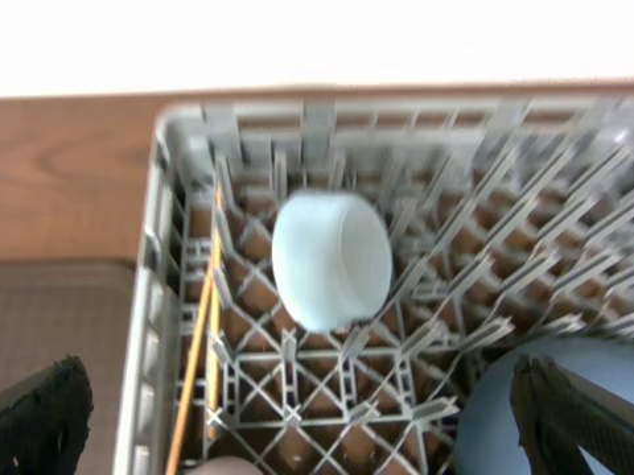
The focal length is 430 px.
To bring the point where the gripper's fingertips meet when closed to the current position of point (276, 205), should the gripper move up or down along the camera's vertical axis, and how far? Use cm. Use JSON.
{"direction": "up", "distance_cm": 6.8}

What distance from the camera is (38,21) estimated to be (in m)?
0.430

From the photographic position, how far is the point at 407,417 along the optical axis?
0.356 m

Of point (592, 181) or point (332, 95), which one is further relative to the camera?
point (332, 95)

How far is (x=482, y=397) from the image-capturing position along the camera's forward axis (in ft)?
1.017

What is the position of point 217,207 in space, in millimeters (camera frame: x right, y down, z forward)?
(-99, -29, 420)

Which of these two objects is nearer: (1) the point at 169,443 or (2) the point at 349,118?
(1) the point at 169,443

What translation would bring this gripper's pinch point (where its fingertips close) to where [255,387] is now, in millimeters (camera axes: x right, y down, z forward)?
(-45, 89, 255)

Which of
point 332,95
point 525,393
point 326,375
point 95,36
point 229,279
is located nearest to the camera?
point 525,393

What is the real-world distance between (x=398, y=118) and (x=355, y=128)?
43 mm

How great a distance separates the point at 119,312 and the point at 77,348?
48 millimetres

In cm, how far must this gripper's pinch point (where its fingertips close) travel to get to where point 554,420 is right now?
5.1

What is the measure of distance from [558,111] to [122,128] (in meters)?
0.479

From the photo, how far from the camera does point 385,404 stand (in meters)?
0.363

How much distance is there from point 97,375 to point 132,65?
1.142 ft

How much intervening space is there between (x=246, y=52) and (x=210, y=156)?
5.64 inches

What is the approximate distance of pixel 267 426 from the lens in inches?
13.69

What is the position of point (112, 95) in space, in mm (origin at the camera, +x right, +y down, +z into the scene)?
(-256, -178, 519)

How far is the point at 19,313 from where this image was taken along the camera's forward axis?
385mm

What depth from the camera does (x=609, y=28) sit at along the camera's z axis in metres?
0.511

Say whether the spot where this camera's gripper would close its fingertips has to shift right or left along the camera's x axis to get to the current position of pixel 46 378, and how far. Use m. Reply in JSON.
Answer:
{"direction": "left", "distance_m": 0.047}

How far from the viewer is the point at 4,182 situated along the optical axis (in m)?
0.452

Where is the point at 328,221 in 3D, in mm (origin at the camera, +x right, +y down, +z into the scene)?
(8, -12, 312)

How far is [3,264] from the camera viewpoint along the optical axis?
0.399 metres

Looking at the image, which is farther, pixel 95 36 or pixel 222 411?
pixel 95 36

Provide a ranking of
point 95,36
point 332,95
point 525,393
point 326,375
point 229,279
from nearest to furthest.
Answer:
1. point 525,393
2. point 326,375
3. point 229,279
4. point 95,36
5. point 332,95

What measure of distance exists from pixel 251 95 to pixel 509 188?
1.050 ft
